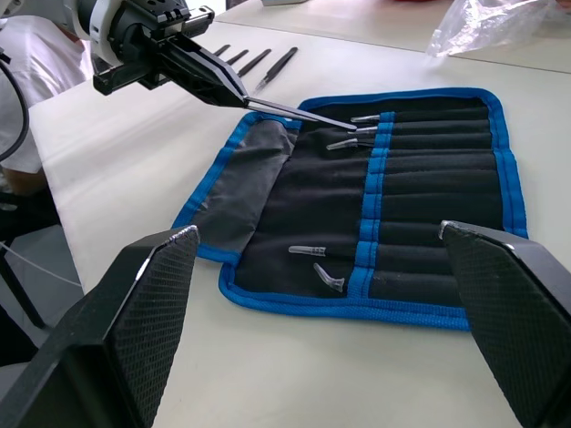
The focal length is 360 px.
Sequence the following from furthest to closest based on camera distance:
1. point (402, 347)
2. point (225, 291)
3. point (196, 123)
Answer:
point (196, 123), point (225, 291), point (402, 347)

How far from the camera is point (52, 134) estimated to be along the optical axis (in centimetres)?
49.4

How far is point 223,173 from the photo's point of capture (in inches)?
11.21

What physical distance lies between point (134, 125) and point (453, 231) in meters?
0.43

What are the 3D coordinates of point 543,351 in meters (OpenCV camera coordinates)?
(0.046, 0.025, 0.064)

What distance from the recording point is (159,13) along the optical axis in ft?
0.78

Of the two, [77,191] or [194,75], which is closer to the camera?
[194,75]

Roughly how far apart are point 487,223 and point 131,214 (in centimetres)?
26.6

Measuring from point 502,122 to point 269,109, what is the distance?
6.70 inches

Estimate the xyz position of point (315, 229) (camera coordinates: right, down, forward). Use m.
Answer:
(0.019, 0.010, 0.229)

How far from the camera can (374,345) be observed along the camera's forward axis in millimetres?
167

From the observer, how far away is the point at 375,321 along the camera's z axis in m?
0.18

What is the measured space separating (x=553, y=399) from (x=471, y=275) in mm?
31

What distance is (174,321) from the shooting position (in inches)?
3.23

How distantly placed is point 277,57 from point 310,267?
1.114 feet

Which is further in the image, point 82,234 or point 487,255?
point 82,234

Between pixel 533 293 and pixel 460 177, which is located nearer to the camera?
pixel 533 293

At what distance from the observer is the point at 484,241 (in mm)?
81

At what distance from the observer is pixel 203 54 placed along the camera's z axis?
0.26 metres

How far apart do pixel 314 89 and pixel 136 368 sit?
13.38 inches

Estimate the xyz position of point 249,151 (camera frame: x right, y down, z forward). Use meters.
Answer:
(-0.030, -0.051, 0.294)

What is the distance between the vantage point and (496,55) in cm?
32.2

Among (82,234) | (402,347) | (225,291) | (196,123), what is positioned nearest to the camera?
(402,347)
